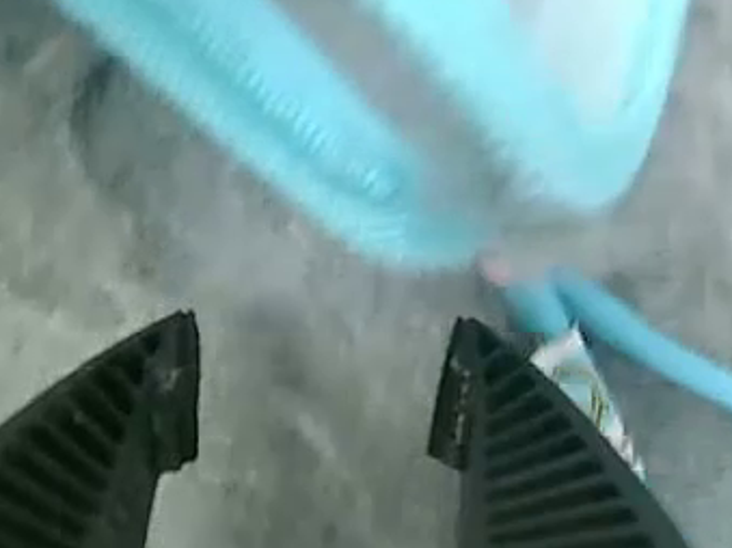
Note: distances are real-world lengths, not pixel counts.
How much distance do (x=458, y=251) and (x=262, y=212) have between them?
37 mm

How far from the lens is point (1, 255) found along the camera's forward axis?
15.2 cm

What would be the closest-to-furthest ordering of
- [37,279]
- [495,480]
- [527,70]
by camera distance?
[495,480]
[37,279]
[527,70]

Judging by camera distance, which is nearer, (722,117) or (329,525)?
(329,525)

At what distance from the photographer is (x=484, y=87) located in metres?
0.177

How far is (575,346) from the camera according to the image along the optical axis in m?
0.178

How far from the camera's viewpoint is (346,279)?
17.1 centimetres

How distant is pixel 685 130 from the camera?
0.195m

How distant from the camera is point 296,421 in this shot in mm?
166

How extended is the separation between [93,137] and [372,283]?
54 millimetres

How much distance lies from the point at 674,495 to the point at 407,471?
52 millimetres

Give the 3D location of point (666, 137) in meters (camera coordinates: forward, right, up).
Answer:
(0.193, 0.058, 0.027)

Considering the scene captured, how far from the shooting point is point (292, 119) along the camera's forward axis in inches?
6.57

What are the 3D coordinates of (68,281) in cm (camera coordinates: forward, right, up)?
(15.5, -4.8, -0.1)

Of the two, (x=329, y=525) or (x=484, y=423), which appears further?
(x=329, y=525)

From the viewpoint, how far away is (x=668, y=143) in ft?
0.634

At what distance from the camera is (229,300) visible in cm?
16.4

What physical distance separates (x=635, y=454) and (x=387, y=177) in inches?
2.68

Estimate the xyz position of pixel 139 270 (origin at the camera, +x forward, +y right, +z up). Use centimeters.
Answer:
(15.9, -3.7, 0.0)

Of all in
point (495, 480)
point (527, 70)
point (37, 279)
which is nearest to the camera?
point (495, 480)

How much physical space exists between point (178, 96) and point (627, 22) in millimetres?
91

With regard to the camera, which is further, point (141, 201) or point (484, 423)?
point (141, 201)

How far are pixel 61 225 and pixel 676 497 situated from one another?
121 millimetres
